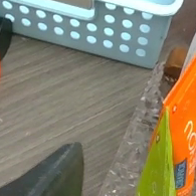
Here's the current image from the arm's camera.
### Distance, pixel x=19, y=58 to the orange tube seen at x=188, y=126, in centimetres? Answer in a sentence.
The real-world distance between pixel x=19, y=58 and the orange tube seen at x=188, y=126 is approximately 22.0 cm.

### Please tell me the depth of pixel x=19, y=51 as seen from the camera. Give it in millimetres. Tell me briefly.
The z-distance from the camera to pixel x=19, y=51 is 399 mm.

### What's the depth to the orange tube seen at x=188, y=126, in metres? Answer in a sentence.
The z-distance from the camera to the orange tube seen at x=188, y=126 is 0.212 m.

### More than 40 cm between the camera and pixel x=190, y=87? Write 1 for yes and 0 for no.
0

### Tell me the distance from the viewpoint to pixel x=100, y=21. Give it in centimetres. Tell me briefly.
The camera is separated from pixel x=100, y=21 by 35.3 cm.

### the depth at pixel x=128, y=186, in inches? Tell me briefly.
Pixel x=128, y=186 is at a depth of 9.9 in.

